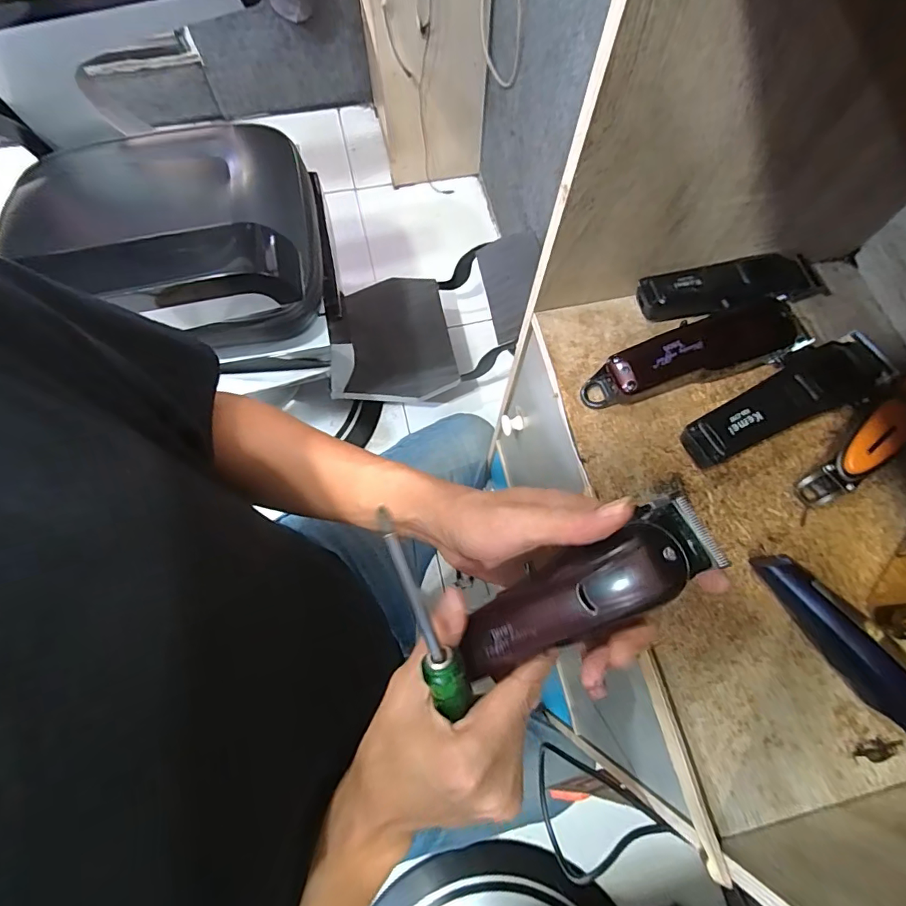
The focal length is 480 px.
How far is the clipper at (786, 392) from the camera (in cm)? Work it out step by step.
Edge pixels: (681, 442), (880, 353)
True size ~ 16.3 cm
Size in the image = sqrt((880 - 681)**2 + (442 - 353)**2) = 218 px
Depth = focal length * true size / size in the image = 480 * 16.3 / 218 = 35.9 cm
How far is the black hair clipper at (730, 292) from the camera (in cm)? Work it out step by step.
Edge pixels: (636, 301), (815, 271)
True size ~ 15.0 cm
Size in the image = sqrt((815 - 636)**2 + (301 - 271)**2) = 181 px
Depth = focal length * true size / size in the image = 480 * 15.0 / 181 = 39.8 cm
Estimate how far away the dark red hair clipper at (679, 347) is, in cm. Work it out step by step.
Edge pixels: (579, 392), (800, 323)
True size ~ 17.6 cm
Size in the image = sqrt((800 - 579)**2 + (392 - 323)**2) = 232 px
Depth = focal length * true size / size in the image = 480 * 17.6 / 232 = 36.4 cm
